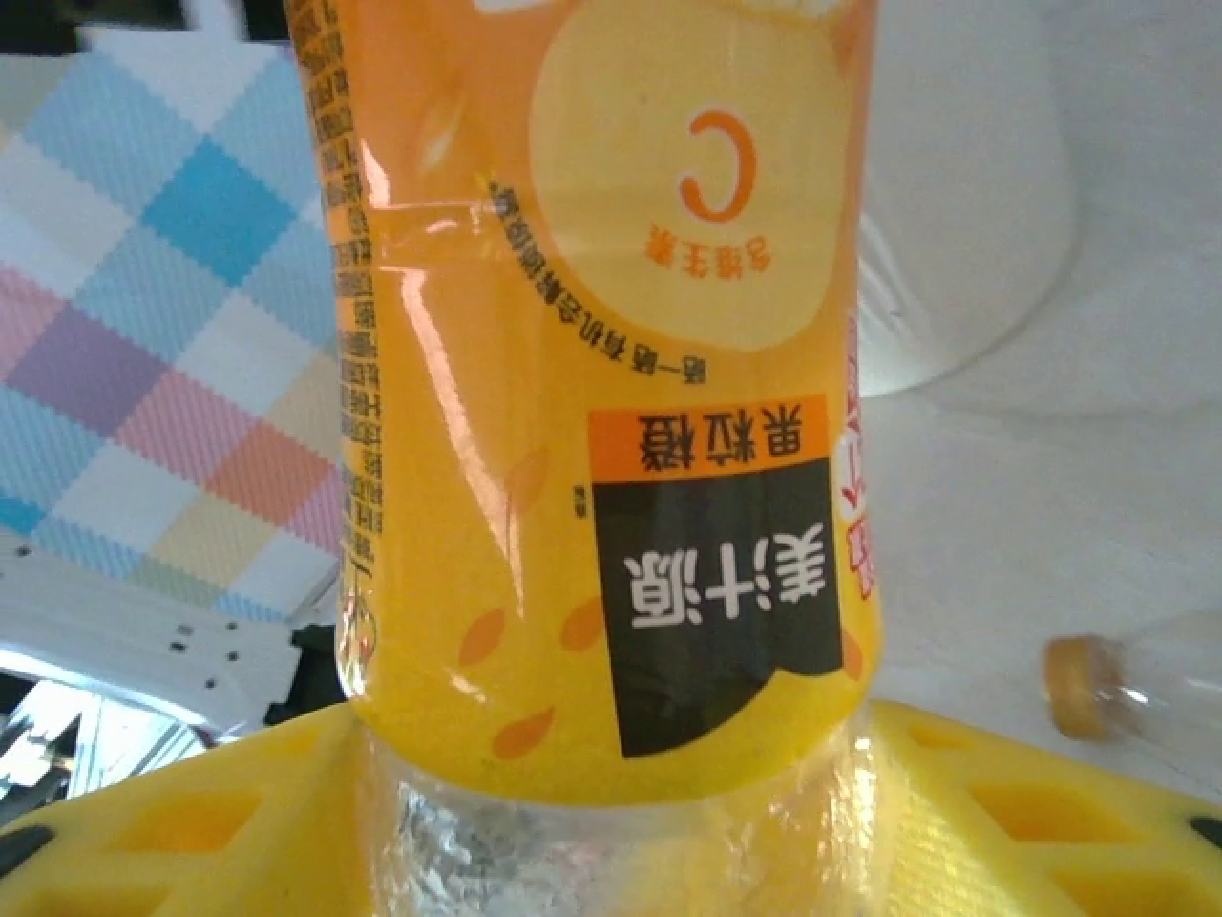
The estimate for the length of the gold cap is 4 cm.
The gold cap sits 29 cm from the camera.
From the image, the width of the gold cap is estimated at 3 cm.
